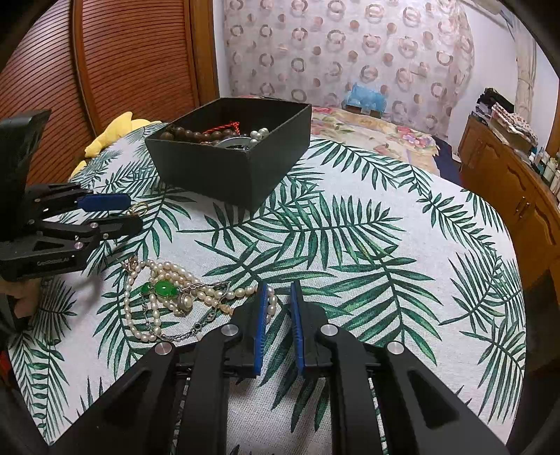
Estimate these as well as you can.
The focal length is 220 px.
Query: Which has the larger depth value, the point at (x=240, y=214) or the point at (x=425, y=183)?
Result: the point at (x=425, y=183)
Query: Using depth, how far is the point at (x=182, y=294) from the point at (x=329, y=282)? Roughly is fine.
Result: 0.09 m
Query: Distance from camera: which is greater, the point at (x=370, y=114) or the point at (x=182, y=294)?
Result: the point at (x=370, y=114)
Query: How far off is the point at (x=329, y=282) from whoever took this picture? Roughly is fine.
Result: 0.13 m
